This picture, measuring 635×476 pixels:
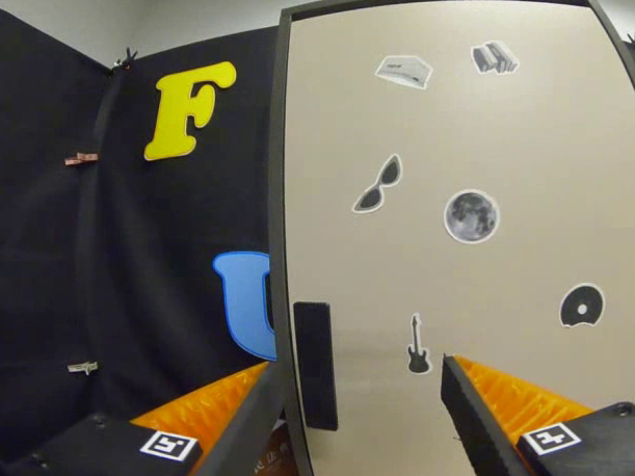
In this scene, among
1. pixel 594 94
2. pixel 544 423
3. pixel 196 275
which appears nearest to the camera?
pixel 544 423

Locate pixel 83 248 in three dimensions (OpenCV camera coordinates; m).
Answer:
(-0.622, 0.048, 0.720)

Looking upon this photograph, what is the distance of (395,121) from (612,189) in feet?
0.668

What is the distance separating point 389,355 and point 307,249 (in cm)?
11.7

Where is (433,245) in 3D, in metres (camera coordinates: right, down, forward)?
(0.087, 0.008, 0.238)

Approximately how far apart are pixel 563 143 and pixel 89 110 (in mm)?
1025

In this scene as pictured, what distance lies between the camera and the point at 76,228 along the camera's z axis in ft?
2.323

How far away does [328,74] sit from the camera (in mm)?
272

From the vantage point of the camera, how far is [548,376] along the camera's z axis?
0.205 meters

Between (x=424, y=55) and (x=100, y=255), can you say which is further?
(x=100, y=255)

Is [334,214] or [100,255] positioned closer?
[334,214]

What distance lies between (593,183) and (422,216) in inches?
6.10

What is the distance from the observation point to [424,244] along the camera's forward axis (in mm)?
240

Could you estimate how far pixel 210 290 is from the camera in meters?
0.671

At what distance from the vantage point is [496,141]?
0.225m

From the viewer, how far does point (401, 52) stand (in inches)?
9.91

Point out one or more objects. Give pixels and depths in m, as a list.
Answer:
- dark handle [315,364]: 0.261 m
- cabinet door [473,264]: 0.228 m

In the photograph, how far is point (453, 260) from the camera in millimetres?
233
